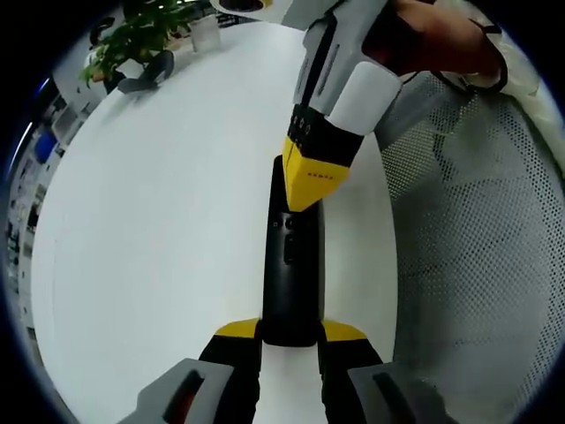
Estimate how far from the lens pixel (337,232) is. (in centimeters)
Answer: 14.7 cm
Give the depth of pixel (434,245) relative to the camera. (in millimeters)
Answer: 142 mm
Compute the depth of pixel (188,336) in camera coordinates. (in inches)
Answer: 4.7 in
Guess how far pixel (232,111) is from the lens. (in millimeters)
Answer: 202 mm
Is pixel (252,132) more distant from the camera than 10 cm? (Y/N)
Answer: Y
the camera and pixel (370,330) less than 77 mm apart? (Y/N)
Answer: N
